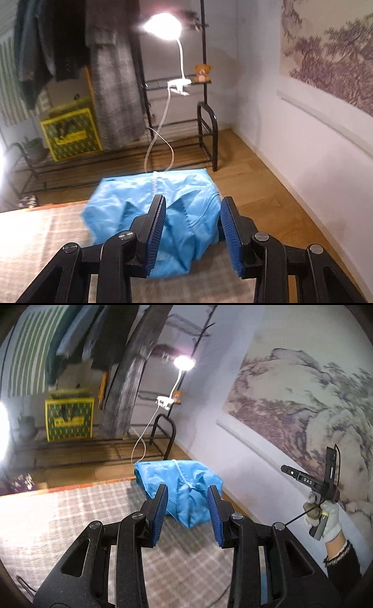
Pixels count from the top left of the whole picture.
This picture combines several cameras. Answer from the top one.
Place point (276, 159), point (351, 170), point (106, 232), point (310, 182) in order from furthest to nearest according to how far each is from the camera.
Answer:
point (276, 159)
point (310, 182)
point (351, 170)
point (106, 232)

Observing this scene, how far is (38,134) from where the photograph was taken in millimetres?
1042

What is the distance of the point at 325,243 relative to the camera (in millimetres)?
670

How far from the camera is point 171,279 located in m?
0.393

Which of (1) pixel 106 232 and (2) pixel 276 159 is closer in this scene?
(1) pixel 106 232

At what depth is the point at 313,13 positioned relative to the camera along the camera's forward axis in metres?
0.521

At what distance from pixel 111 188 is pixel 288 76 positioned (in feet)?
3.233

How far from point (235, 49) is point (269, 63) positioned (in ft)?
1.646

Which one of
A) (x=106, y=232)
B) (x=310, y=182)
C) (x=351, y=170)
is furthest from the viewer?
(x=310, y=182)

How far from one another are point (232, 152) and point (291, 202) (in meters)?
0.633

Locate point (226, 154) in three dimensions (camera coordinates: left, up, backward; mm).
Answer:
(-309, -23, -1450)

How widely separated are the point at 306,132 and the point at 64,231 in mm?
1144

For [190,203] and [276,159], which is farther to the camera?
[276,159]

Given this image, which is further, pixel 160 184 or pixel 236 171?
pixel 236 171

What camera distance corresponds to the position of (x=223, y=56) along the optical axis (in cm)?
140.4

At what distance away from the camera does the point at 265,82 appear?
1.099 meters

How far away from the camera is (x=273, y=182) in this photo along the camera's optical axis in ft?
3.688

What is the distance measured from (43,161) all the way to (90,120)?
0.542m

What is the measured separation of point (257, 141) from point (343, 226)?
2.929ft

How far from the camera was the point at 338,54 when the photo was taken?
0.493 m

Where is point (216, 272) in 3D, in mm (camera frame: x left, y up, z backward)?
(-75, -307, -405)

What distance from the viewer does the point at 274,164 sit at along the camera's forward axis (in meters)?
1.187

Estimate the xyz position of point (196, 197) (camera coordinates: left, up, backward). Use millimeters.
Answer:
(-25, -117, -467)
